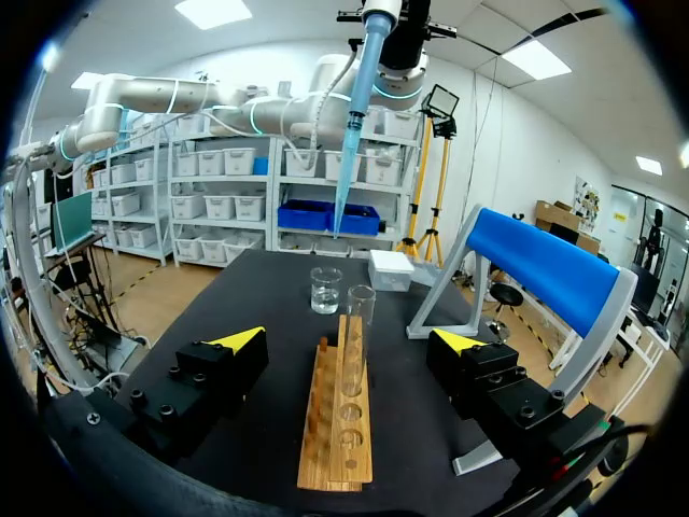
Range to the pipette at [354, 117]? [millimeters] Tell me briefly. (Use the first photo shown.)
108 millimeters.
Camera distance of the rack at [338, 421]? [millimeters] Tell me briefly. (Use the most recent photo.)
Around 167 millimeters.
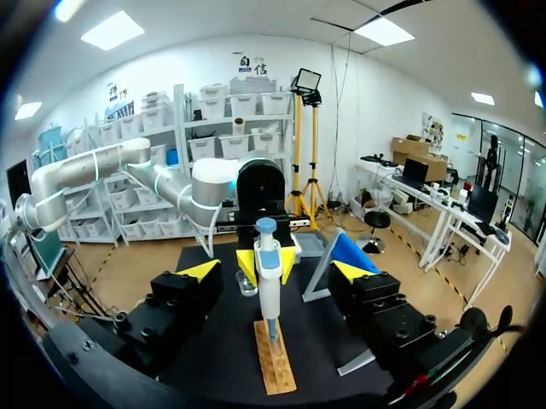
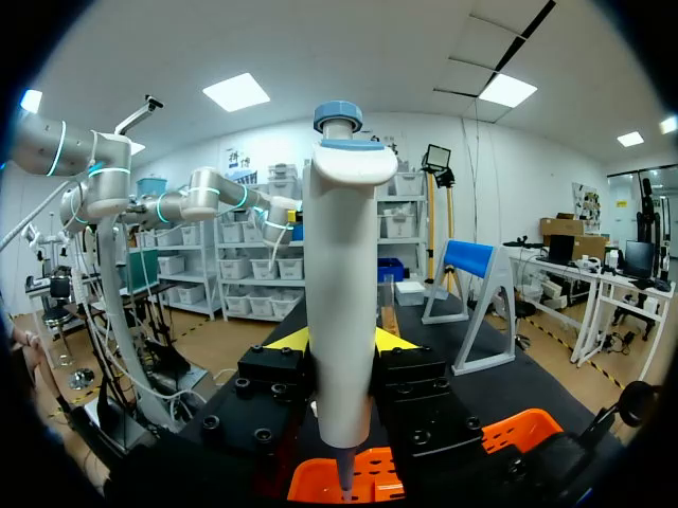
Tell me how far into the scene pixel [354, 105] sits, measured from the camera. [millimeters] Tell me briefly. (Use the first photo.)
105 millimeters.
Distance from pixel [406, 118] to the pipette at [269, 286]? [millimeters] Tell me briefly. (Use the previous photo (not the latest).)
Best guess: 3943 millimeters.
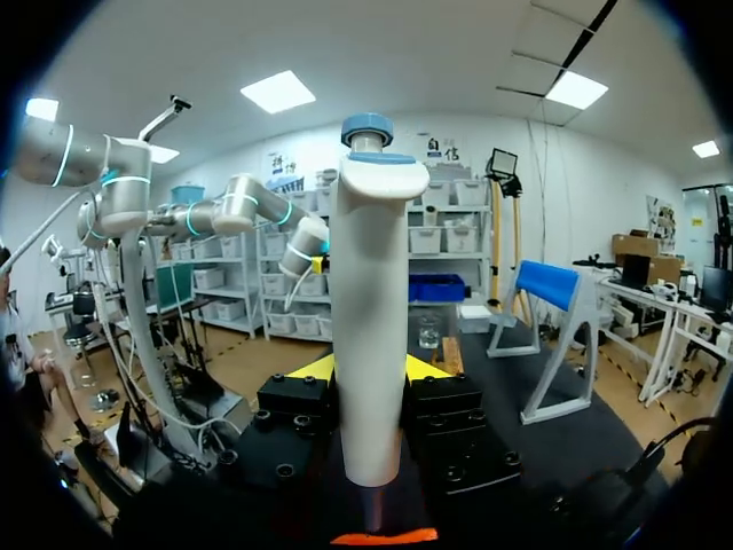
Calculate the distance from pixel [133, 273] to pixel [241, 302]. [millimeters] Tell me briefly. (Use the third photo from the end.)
roughly 1782 millimeters
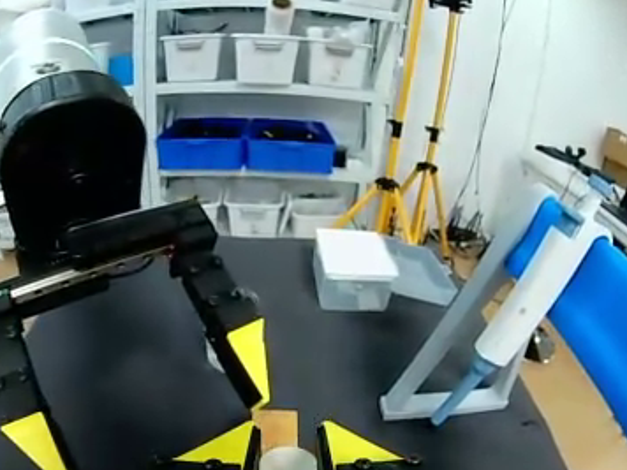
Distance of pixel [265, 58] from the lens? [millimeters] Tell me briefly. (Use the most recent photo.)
1479 millimeters from the camera.
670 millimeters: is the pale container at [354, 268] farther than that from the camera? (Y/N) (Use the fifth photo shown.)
N.
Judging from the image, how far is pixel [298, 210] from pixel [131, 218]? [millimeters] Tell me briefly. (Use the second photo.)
The distance is about 2298 millimeters.
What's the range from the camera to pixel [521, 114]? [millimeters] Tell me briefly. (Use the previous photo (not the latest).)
Its depth is about 2050 millimeters.
